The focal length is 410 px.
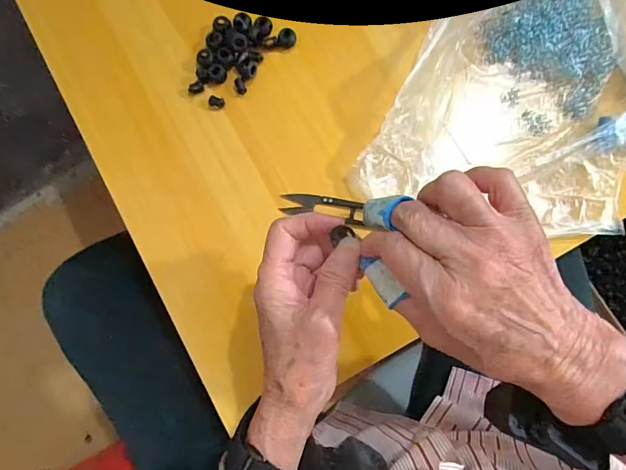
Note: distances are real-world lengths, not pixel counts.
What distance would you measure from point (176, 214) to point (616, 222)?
1.233ft

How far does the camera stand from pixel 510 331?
20.3 centimetres

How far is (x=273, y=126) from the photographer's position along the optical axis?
383mm

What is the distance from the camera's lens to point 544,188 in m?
0.356

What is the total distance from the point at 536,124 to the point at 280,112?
0.230 m

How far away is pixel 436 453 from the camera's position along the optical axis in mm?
283

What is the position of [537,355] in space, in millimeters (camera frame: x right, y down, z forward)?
(113, 60, 207)

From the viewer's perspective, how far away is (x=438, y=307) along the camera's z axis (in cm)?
20.0

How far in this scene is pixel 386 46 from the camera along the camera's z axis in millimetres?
388

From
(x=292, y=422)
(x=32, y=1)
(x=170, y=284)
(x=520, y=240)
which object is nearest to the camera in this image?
(x=520, y=240)

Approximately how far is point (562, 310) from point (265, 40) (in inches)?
13.06

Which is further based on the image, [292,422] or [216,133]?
[216,133]

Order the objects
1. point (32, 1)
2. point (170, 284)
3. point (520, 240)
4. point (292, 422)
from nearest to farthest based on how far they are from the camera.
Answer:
point (520, 240), point (292, 422), point (170, 284), point (32, 1)

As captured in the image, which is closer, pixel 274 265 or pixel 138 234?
pixel 274 265

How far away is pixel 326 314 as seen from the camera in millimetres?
235

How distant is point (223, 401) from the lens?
1.140 feet

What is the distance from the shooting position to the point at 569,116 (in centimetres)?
36.5

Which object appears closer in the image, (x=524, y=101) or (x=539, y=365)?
(x=539, y=365)

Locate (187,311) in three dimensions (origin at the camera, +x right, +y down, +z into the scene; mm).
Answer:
(-110, 68, 362)

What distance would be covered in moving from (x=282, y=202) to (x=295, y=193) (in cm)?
1.5

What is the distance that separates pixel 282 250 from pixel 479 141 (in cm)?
22.3

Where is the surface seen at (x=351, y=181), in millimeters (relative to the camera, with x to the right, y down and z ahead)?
(34, -47, 365)

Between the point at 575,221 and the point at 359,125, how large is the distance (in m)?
0.200
